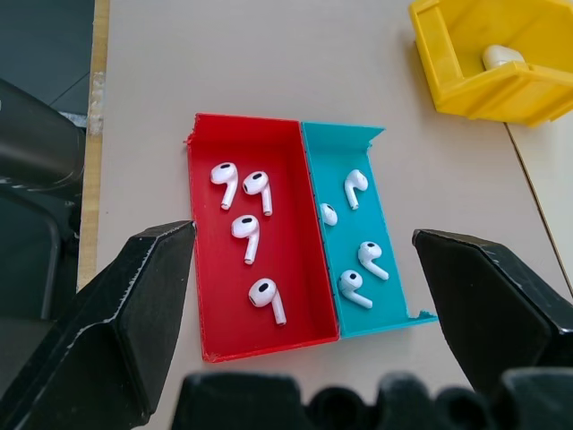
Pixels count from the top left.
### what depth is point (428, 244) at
about 3.7 in

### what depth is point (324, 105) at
about 12.1 in

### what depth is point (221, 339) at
about 8.2 in

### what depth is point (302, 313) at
about 9.0 in

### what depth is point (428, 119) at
about 13.5 in

